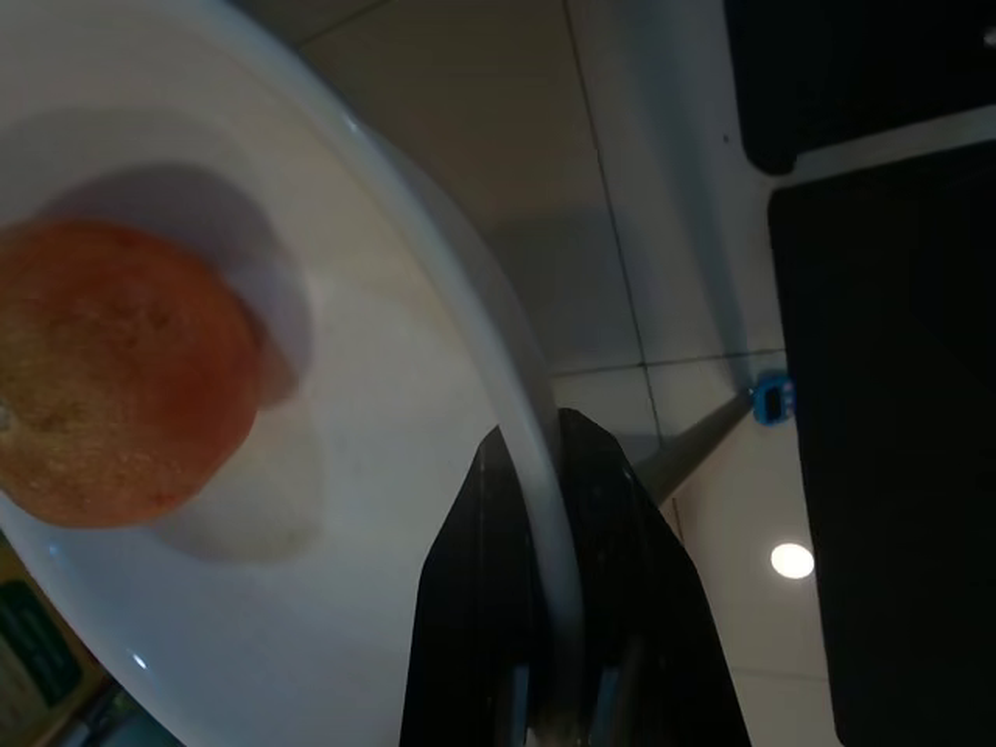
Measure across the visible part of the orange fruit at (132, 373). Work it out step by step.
Real size: about 6.2 cm
Endpoints: (132, 229), (132, 523)
Size in pixels = 523 - 229 = 294 px
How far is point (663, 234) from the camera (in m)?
0.811
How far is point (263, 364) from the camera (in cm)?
14.2
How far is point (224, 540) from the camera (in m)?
0.162
